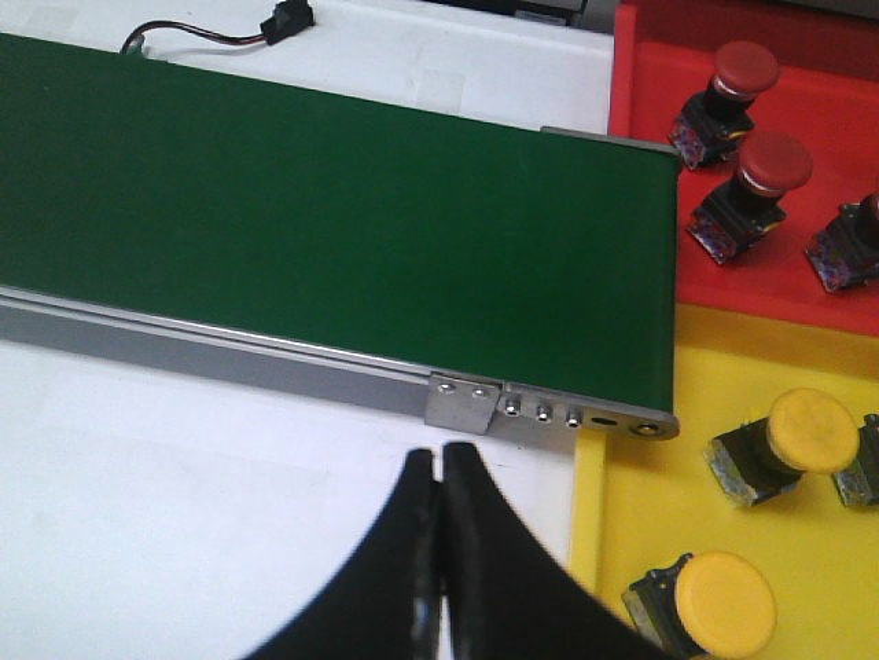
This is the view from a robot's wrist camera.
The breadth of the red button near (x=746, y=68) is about 3 cm.
